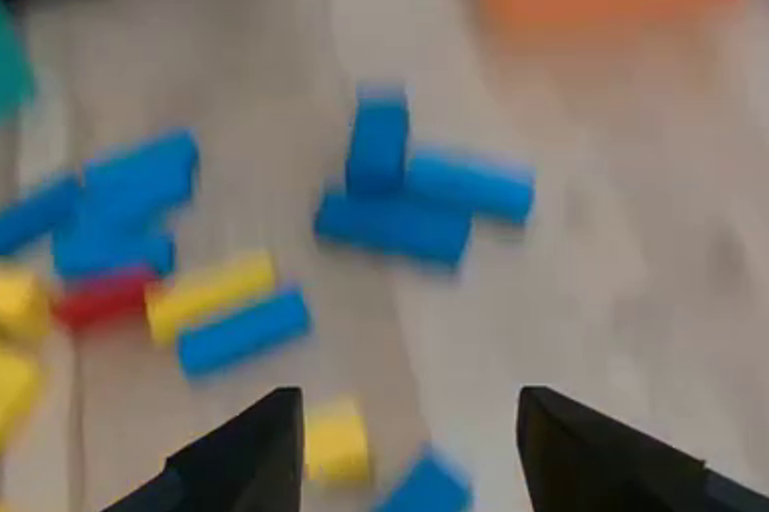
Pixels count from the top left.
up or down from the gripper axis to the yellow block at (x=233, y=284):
down
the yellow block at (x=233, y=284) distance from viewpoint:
37.2 centimeters
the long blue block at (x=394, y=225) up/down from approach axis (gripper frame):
down: 3.7 centimeters
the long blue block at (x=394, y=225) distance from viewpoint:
37.5 centimeters
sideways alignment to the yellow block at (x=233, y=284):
left: 7.9 centimeters
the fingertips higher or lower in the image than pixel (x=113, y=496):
higher
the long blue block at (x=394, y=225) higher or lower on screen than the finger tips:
higher
